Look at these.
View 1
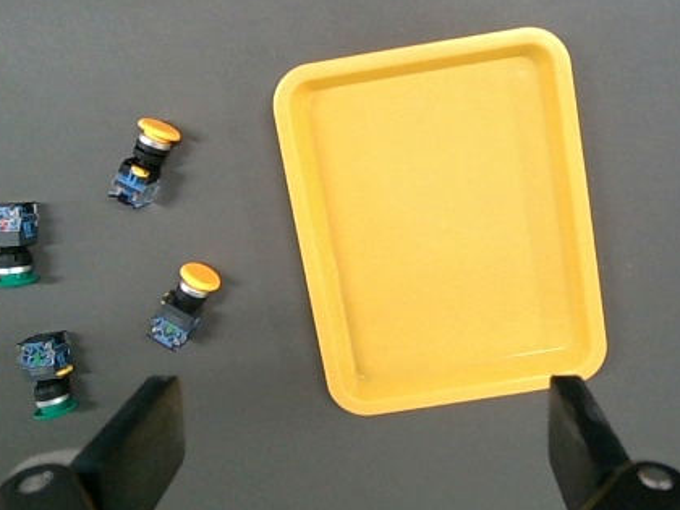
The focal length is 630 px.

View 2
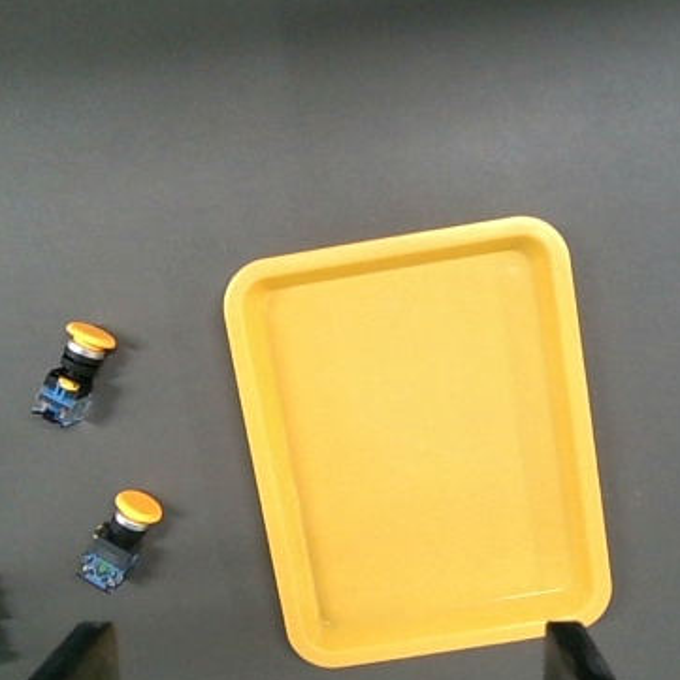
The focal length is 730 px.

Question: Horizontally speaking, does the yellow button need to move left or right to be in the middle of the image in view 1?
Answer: Right.

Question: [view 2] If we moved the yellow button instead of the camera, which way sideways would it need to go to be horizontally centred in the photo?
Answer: Right.

